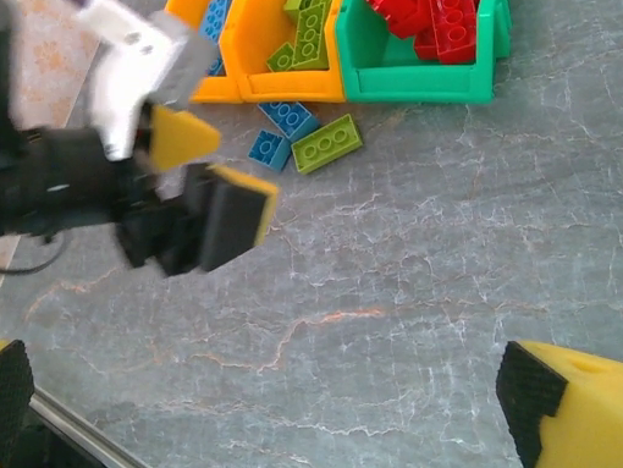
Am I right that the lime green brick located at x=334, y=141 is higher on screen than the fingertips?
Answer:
yes
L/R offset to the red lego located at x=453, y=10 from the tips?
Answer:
0.153 meters right
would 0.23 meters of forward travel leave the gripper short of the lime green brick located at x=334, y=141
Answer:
yes
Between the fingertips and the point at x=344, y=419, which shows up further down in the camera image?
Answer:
the point at x=344, y=419
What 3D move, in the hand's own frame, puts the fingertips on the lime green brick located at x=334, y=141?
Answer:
0.066 meters right, 0.086 meters down, 0.345 meters forward
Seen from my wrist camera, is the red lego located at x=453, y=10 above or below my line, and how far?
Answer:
0.031 meters up
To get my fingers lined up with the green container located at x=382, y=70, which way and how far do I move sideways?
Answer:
0.099 meters right
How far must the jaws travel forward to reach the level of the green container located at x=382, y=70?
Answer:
about 0.323 meters
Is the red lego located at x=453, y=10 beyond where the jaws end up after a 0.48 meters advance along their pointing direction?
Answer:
no
